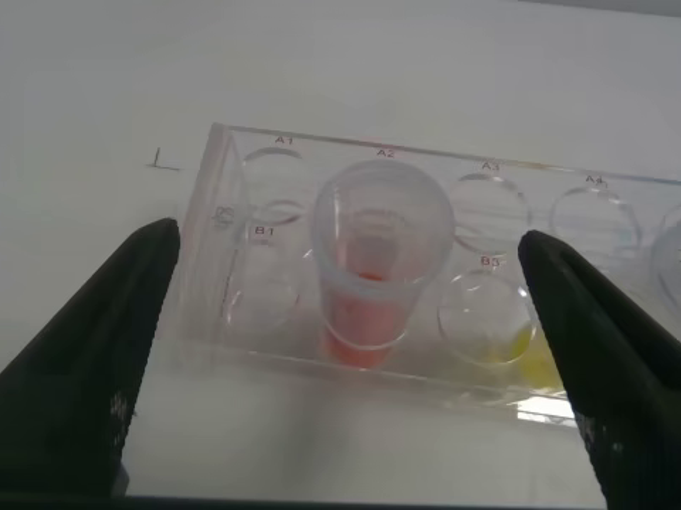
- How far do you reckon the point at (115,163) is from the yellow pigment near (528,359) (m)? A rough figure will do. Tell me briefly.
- The distance from the point at (115,163) to the yellow pigment near (528,359) is 0.22m.
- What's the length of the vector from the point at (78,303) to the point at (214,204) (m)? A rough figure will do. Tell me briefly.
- The real-world distance between the point at (78,303) and the point at (214,204) is approximately 0.16m.
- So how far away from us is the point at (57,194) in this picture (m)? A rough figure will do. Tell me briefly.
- The depth of the point at (57,194) is 0.23m.
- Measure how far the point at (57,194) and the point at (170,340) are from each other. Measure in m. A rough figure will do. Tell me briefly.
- The segment joining the point at (57,194) and the point at (170,340) has a length of 0.10m.
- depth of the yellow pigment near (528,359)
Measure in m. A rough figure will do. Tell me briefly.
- From the viewpoint of this photo, the yellow pigment near (528,359) is 0.19m away.
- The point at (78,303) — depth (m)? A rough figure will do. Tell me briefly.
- From the lens, the point at (78,303) is about 0.08m away.
